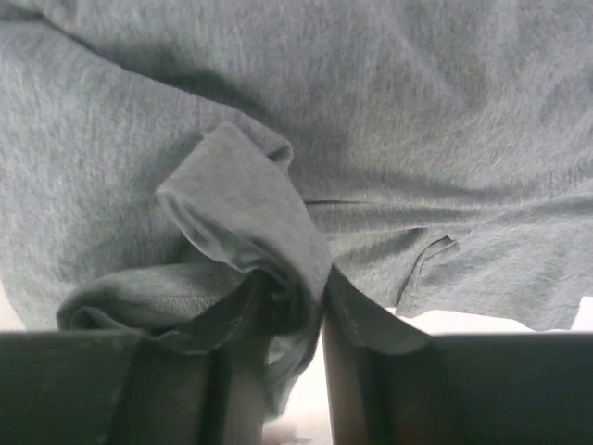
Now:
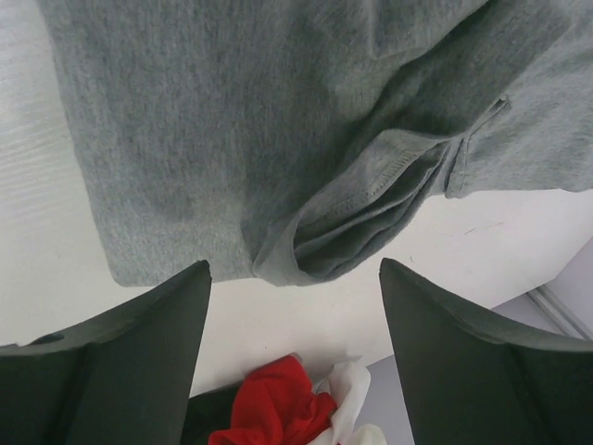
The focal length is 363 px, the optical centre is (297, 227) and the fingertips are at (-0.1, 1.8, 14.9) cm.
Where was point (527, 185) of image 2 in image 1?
[489, 313]
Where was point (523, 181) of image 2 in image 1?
[484, 308]
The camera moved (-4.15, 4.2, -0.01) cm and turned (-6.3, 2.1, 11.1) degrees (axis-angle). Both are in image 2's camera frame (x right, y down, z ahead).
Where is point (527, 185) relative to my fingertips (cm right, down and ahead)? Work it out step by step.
In image 1: (489, 313)
Lens distortion: small
Corrected for the turn = (489, 313) rotated by (6.3, -2.1, -11.1) degrees = (478, 235)
Parallax in y = 235 - 185 = 50 px
Pixels from centre = 235 - 227 = 8 px
Depth = (focal length * move down - pixels from centre * move ahead) / parallax = (363 * 4.2 - 8 * (-0.01)) / 50 = (1524.6 - (-0.08)) / 50 = 1524.68 / 50 = 30.5 cm
Right of the camera ~ 19.6 cm
Down from the camera ~ -3.5 cm
Offset = (right, down, depth) - fingertips = (19.6, -3.5, 30.5) - (-0.1, 1.8, 14.9) = (19.7, -5.3, 15.6) cm
Between the fingers? no
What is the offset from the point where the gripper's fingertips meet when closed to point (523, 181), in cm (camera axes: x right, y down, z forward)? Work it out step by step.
In image 1: (484, 308)
Lens distortion: small
Corrected for the turn = (484, 308) rotated by (6.3, -2.1, -11.1) degrees = (473, 231)
Parallax in x = 473 - 523 = -50 px
Pixels from centre = 473 - 297 = 176 px
Depth = (focal length * move right - pixels from centre * move ahead) / parallax = (363 * (-4.15) - 176 * (-0.01)) / (-50) = (-1506.45 - (-1.76)) / (-50) = -1504.69 / (-50) = 30.1 cm
Right of the camera ~ 19.0 cm
Down from the camera ~ -3.9 cm
Offset = (right, down, depth) - fingertips = (19.0, -3.9, 30.1) - (-0.1, 1.8, 14.9) = (19.1, -5.7, 15.2) cm
Between the fingers? no
